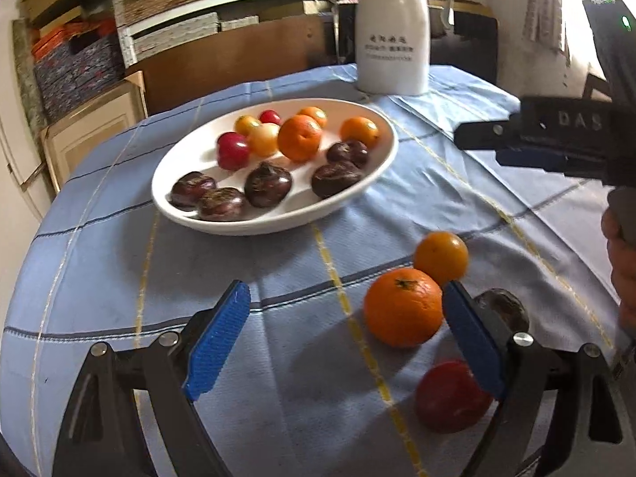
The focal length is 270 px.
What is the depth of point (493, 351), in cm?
6.5
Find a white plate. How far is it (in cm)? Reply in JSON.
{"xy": [195, 152], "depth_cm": 29.6}
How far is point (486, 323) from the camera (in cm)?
7.6
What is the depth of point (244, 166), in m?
0.280
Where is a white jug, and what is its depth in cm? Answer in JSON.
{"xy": [392, 30], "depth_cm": 37.9}
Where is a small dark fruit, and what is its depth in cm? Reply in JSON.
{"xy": [269, 182], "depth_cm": 21.5}
